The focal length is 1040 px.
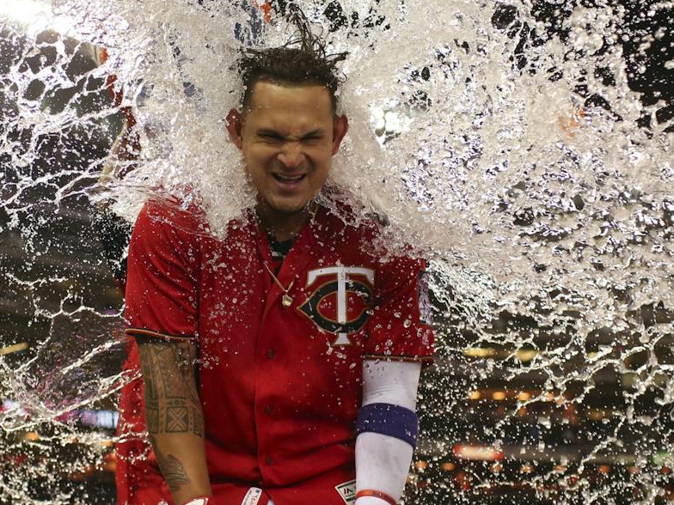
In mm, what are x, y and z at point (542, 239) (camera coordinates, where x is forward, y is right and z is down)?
(3777, 741, -48)

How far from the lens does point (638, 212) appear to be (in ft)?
12.6

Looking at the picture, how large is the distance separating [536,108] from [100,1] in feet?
5.07

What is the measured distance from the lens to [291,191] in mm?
2563

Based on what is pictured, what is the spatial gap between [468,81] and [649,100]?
98 cm

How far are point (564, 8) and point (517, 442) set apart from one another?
91.5ft

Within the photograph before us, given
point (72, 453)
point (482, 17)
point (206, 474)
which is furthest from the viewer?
point (72, 453)

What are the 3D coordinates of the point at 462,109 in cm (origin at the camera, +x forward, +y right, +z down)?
(343, 41, -47)

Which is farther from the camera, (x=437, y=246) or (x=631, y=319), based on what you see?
(x=631, y=319)

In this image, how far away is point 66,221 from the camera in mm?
19825

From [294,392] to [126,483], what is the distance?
1.17 meters

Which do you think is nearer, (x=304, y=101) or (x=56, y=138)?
(x=304, y=101)

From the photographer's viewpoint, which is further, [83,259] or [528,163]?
[83,259]

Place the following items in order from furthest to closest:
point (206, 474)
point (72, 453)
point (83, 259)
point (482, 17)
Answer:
point (83, 259)
point (72, 453)
point (482, 17)
point (206, 474)

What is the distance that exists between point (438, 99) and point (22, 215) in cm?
1570

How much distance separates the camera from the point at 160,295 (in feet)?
8.41

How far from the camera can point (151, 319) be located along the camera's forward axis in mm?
2549

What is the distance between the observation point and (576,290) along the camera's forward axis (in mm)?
4052

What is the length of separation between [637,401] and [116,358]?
2014 centimetres

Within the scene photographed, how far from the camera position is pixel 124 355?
423 cm

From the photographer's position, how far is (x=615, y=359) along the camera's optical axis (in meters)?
4.11

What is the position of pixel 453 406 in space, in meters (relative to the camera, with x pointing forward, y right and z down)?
(13.06, 1.45, 1.93)

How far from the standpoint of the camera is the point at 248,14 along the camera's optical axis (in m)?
3.10
